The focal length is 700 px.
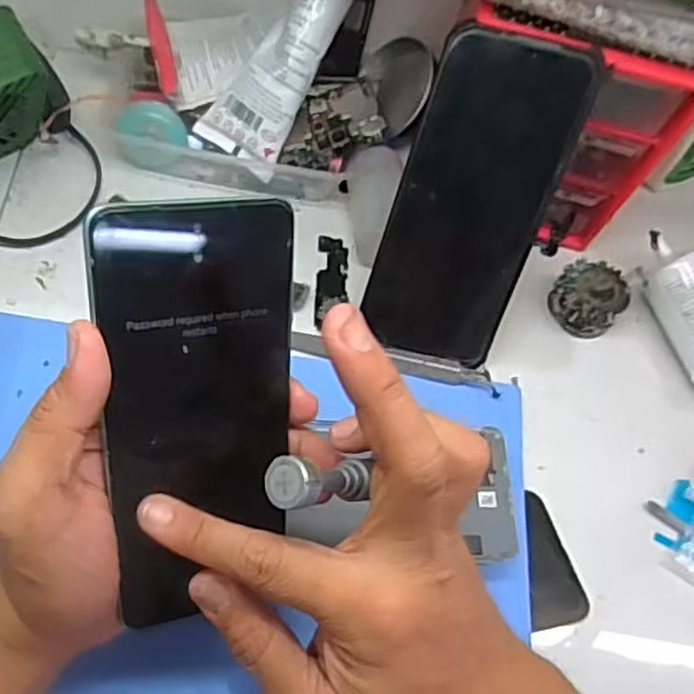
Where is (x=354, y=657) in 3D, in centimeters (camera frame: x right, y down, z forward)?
(0.3, 10.8, 23.4)

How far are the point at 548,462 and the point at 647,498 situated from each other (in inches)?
2.17

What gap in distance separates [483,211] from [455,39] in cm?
8.4

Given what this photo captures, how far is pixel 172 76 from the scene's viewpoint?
1.471 ft

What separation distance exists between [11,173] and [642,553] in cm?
44.2

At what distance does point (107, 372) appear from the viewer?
0.229 metres

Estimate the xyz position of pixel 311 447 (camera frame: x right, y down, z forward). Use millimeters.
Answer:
(-15, 41, 282)

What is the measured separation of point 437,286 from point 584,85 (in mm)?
114

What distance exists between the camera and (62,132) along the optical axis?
0.469m

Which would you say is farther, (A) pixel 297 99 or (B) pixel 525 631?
(A) pixel 297 99

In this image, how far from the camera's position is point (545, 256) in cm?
50.4

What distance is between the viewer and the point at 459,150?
1.350 ft

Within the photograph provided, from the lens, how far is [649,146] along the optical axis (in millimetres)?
455

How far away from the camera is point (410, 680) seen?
23.8cm

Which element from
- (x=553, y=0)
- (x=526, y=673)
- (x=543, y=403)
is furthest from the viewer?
(x=543, y=403)

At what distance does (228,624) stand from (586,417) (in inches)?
10.73

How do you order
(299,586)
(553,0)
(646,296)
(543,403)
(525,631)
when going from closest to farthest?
(299,586), (525,631), (553,0), (543,403), (646,296)

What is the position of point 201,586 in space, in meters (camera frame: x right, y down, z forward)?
(-0.054, 0.090, 0.247)

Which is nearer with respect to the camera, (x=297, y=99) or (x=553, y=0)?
(x=553, y=0)

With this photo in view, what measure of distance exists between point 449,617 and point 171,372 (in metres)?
0.150

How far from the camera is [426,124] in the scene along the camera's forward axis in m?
0.409

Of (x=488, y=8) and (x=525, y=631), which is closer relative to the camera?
(x=525, y=631)

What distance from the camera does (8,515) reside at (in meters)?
0.211
